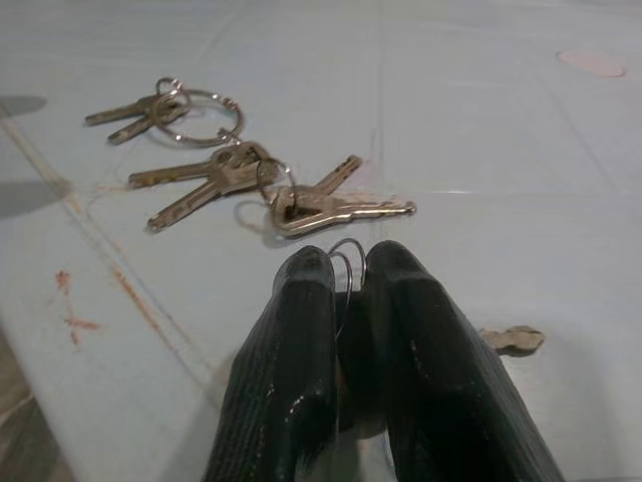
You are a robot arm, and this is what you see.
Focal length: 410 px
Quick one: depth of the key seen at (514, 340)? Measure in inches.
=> About 4.6 inches
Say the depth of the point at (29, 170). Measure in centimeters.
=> About 15.5 centimeters
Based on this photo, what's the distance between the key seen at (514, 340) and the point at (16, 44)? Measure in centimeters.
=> About 28.4 centimeters
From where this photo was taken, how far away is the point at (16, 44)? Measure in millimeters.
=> About 227 millimeters
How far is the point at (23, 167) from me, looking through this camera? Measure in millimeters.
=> About 156 millimeters
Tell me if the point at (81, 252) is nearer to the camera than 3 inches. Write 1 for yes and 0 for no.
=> 0
